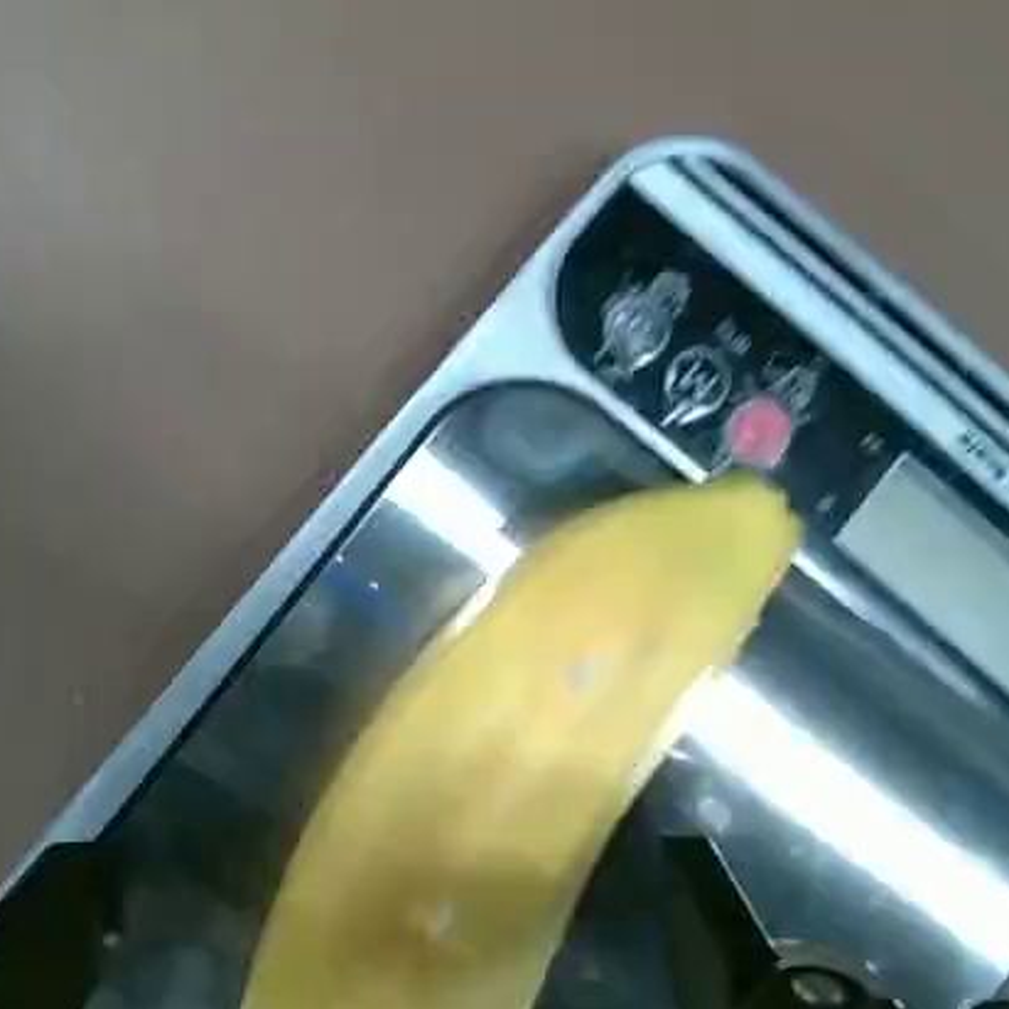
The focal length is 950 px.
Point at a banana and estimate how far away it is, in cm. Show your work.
Pixel: (455, 833)
Edge pixels: (370, 723), (603, 844)
Size in pixels = sqrt((603 - 370)^2 + (844 - 723)^2) = 263 px
Physical size: about 4.0 cm
Depth = focal length * physical size / size in pixels = 950 * 4.0 / 263 = 14.4 cm
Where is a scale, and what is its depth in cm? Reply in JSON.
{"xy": [985, 632], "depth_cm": 17.6}
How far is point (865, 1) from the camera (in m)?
0.21
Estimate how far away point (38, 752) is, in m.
0.19
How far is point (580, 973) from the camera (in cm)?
16.4
